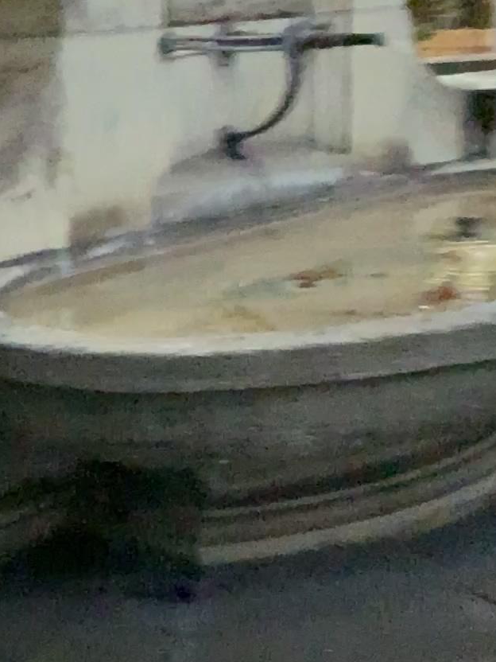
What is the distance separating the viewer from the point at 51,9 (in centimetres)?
344

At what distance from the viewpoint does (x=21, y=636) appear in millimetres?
3006

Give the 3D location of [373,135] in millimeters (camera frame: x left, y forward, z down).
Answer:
(-431, 4480, -671)

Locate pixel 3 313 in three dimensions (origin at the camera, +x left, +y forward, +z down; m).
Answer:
(0.64, 3.29, -0.04)

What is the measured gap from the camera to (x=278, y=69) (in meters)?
4.19

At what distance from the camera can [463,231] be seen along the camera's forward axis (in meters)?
4.72

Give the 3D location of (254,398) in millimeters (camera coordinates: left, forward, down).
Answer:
(-13, 2582, 136)

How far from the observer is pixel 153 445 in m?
2.71

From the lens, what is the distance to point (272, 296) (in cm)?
409

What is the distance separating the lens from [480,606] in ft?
10.1

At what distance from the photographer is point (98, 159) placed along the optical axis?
3.53 meters

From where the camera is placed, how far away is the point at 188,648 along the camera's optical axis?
9.59 ft
